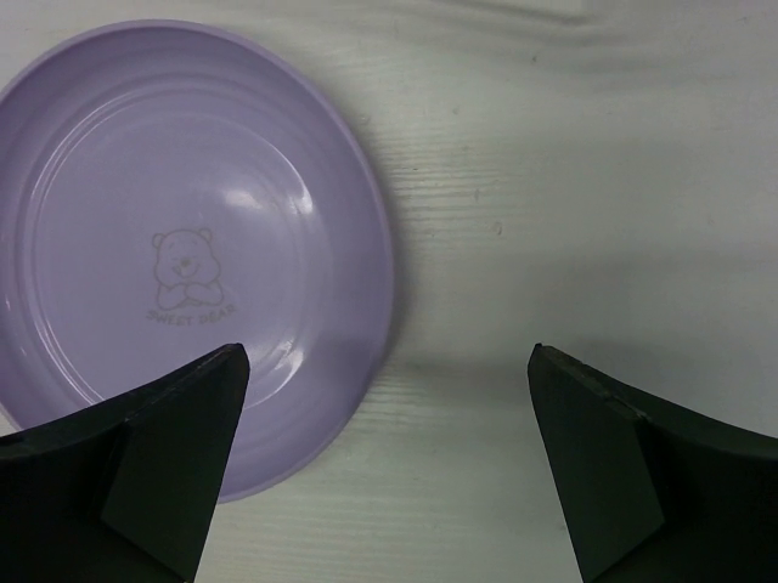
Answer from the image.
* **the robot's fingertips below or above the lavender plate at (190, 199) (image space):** below
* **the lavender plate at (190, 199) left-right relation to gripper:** left
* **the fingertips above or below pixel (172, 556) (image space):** above
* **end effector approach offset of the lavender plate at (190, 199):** 8.4 cm
